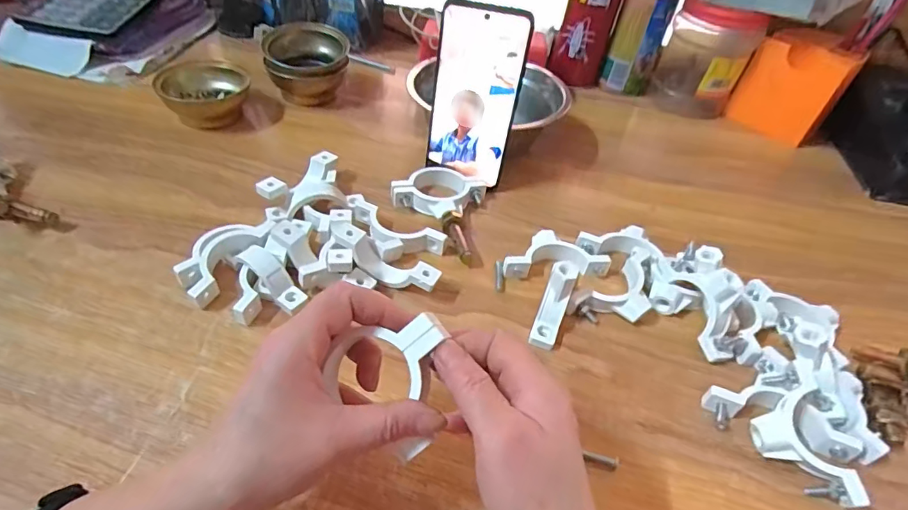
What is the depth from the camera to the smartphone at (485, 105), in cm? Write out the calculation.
Edge pixels: (492, 4), (458, 172)
Physical size across the view ≈ 15.4 cm
Size in pixels = √((492 − 458)² + (172 − 4)²) = 171 px
Focal length ≈ 500 px
Distance from the camera = focal length × physical size ÷ size in pixels = 500 × 15.4 ÷ 171 = 45.0 cm
